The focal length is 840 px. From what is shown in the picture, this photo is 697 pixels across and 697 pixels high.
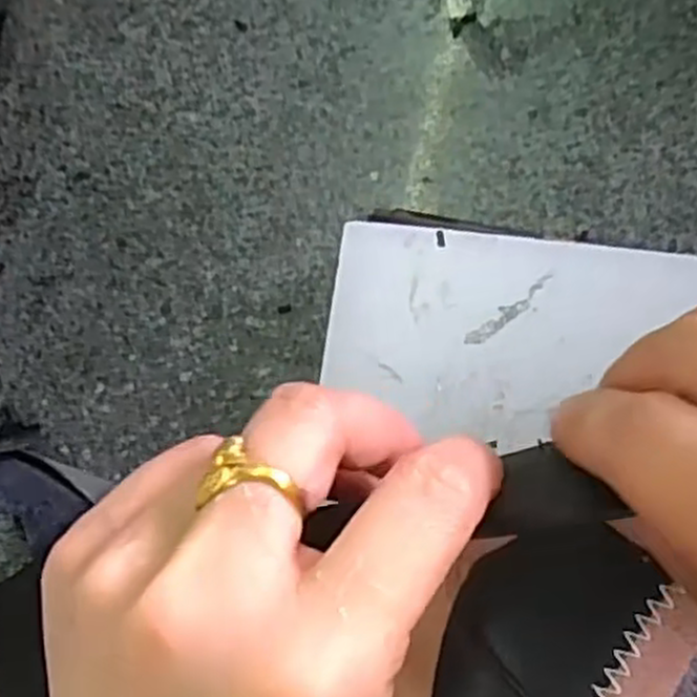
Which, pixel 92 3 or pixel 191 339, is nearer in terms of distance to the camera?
pixel 191 339

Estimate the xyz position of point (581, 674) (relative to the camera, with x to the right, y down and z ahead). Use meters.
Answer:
(0.063, 0.088, 0.212)

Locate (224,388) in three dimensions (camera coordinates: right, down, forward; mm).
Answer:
(-40, 15, 277)

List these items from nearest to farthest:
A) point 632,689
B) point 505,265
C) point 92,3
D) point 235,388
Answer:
point 632,689
point 505,265
point 235,388
point 92,3

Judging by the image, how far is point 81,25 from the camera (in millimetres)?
315

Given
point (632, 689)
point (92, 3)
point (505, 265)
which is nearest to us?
point (632, 689)

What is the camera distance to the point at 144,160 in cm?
30.0

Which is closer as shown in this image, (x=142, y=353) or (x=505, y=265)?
(x=505, y=265)

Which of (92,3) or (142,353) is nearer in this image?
(142,353)

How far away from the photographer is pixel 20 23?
319 millimetres

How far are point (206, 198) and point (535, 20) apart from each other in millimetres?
121

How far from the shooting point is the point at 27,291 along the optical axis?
0.970 ft

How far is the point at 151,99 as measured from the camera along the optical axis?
305mm

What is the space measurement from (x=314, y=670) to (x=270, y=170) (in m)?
0.203

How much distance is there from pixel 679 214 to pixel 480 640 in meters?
0.147

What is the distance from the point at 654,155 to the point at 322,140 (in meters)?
0.106

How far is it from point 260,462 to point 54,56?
0.222 meters

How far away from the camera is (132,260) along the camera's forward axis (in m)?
0.292

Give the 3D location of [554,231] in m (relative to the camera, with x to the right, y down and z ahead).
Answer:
(0.065, -0.035, 0.273)

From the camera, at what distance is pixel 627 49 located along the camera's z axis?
0.285 m

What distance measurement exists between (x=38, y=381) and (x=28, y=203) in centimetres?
6.2

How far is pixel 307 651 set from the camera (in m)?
0.120

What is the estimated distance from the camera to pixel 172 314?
0.938 ft
